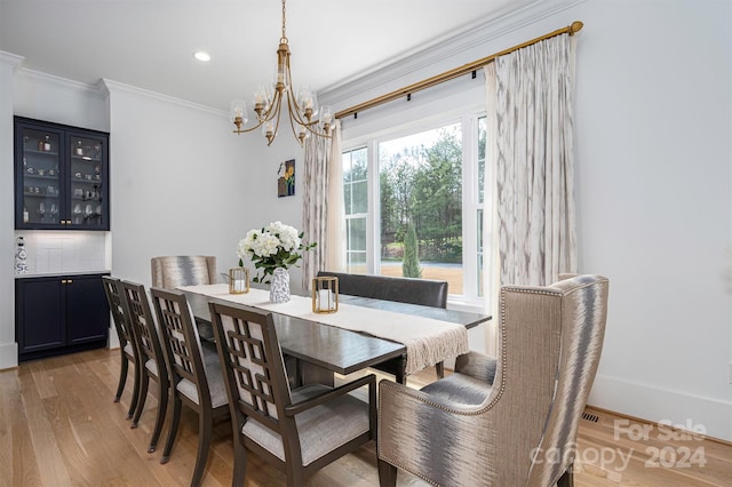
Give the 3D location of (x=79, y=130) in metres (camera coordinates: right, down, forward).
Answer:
(-3.11, -1.22, 3.85)

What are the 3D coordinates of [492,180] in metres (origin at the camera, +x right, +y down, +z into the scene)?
(1.04, -0.52, 2.92)

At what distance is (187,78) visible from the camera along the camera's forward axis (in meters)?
3.98

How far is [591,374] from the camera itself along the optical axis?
128 centimetres

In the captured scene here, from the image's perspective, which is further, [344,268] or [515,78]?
[344,268]

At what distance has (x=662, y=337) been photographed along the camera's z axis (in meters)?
2.25

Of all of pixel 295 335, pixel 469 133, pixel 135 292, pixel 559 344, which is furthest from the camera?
pixel 469 133

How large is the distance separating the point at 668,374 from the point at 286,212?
4.29 metres

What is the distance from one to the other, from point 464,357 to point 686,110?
6.60ft

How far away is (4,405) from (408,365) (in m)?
3.13

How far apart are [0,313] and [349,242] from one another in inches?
138

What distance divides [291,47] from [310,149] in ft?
4.20

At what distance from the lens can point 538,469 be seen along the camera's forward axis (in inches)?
41.6

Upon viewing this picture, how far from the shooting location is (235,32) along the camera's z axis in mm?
3076

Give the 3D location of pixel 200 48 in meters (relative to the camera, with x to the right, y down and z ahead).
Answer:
(-1.56, -1.84, 3.34)

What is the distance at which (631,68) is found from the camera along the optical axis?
2336mm

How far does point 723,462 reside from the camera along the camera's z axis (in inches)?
73.6

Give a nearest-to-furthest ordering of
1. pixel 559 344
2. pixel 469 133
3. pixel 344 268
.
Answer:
pixel 559 344, pixel 469 133, pixel 344 268

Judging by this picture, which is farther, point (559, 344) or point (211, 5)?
point (211, 5)

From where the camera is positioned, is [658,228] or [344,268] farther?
[344,268]

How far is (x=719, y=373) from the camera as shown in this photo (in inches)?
81.3

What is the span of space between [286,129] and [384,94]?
69.3 inches

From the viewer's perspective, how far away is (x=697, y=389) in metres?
2.13
